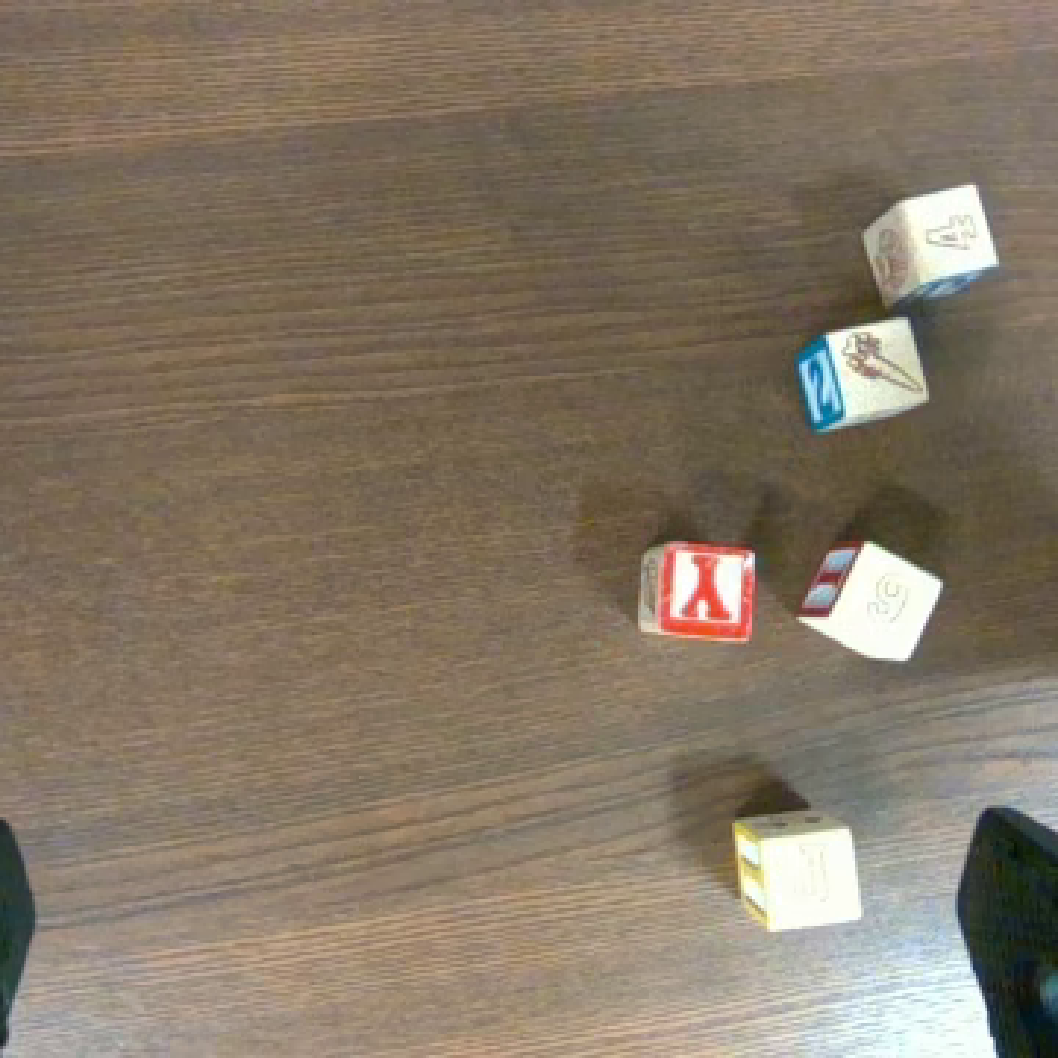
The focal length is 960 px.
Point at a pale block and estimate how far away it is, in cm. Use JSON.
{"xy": [874, 598], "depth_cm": 31.6}
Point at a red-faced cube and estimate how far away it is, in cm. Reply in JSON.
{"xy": [697, 574], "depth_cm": 31.2}
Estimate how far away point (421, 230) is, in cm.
34.8
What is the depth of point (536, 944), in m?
0.328
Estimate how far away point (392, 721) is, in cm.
33.1
